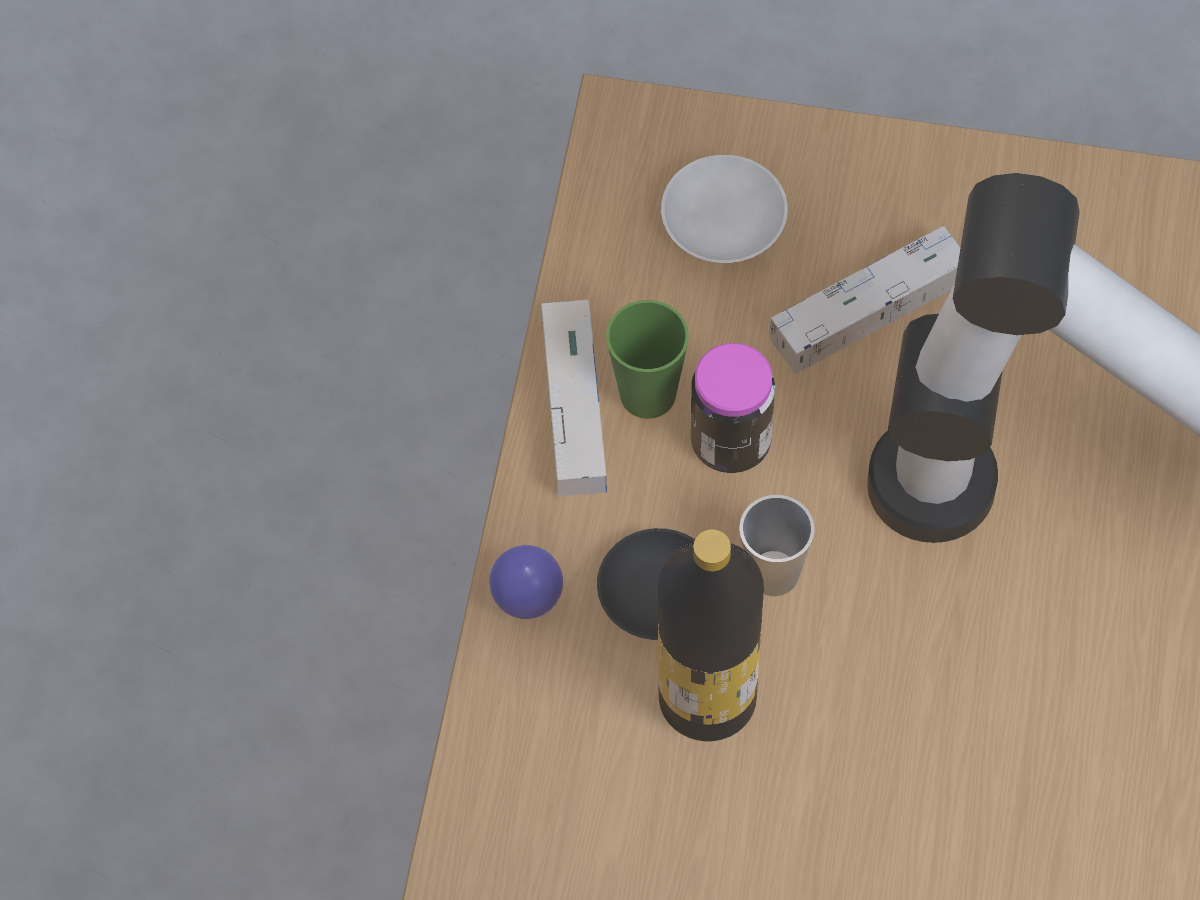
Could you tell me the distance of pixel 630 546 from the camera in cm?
294.7

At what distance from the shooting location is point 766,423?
293.5 cm

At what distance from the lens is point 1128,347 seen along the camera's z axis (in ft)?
8.56

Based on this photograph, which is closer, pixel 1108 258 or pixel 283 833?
pixel 1108 258

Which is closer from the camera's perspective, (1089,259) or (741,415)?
(1089,259)

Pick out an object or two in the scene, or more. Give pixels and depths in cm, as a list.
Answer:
- box (574,398): 299.5 cm
- ball (526,581): 288.0 cm

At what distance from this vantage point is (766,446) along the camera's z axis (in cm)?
298.1

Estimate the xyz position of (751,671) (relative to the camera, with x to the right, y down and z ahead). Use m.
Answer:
(0.130, 0.190, 2.782)

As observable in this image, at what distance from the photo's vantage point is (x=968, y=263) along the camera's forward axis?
2568mm

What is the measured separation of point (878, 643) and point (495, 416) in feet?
3.65

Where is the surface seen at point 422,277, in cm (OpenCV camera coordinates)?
(-22.1, -21.5, 403.2)

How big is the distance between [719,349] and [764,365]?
4.3 centimetres

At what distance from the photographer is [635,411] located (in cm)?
301.4

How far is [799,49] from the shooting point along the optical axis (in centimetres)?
417.7

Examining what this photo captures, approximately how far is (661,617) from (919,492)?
34.0 cm

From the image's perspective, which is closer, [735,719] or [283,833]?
[735,719]

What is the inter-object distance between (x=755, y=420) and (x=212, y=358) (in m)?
1.24

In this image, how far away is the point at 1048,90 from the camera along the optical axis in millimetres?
4142
